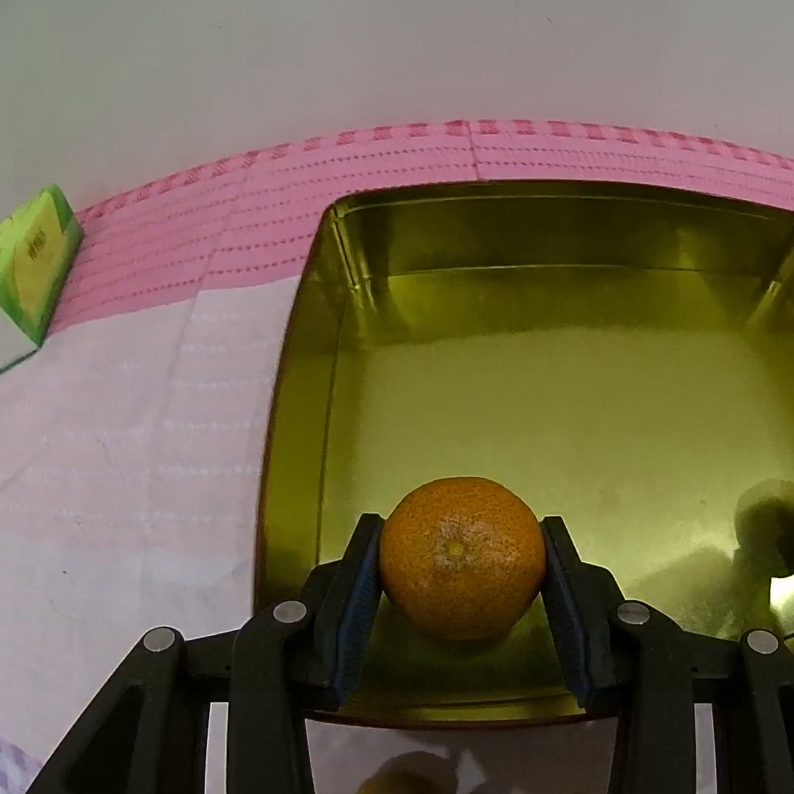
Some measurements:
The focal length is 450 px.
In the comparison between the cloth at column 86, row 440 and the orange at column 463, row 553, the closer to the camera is the orange.
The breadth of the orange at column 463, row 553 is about 3.9 cm.
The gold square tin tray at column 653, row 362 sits 17.5 cm from the camera.
